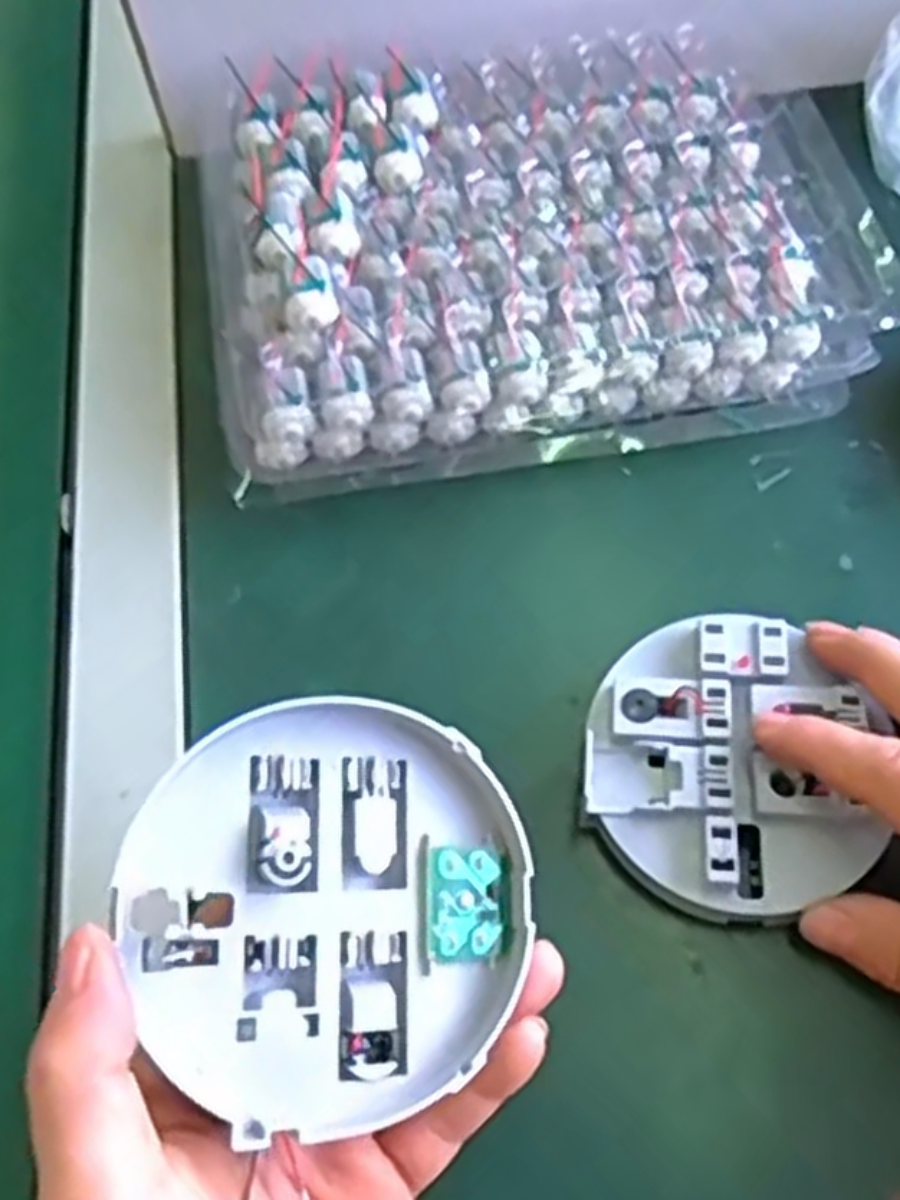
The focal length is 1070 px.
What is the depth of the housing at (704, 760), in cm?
35.3
